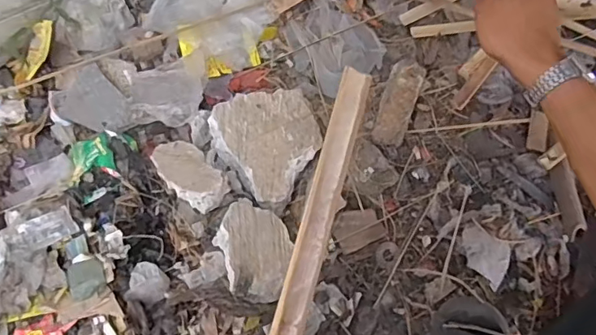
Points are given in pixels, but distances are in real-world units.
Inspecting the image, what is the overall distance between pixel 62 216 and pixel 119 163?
135 millimetres

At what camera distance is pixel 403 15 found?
1011 millimetres

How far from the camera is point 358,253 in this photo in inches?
32.46

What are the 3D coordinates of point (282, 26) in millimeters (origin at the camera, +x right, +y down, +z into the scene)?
(-32, -288, 1014)

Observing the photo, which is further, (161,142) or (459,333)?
(161,142)

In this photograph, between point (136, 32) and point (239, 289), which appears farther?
point (136, 32)

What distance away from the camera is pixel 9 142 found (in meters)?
0.934

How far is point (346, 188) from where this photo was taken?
2.830 ft

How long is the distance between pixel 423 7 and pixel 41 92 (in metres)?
0.779

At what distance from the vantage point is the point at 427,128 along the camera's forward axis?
0.917 metres

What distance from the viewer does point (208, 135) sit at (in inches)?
37.04

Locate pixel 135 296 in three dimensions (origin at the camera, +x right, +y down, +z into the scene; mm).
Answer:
(-267, 211, 810)

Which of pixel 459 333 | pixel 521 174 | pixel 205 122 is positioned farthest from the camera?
pixel 205 122

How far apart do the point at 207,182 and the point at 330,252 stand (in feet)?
0.787

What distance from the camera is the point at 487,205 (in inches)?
32.67

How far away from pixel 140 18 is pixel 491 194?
783 mm

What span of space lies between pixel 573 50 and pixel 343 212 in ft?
1.769

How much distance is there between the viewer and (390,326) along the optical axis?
780 mm

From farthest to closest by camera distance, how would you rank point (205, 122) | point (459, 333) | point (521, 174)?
point (205, 122) → point (521, 174) → point (459, 333)

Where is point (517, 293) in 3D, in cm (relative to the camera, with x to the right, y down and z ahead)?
(35.5, 20.3, 79.8)

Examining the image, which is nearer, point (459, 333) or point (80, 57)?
point (459, 333)

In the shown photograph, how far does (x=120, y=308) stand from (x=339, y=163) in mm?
550

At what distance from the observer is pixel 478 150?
0.895 metres
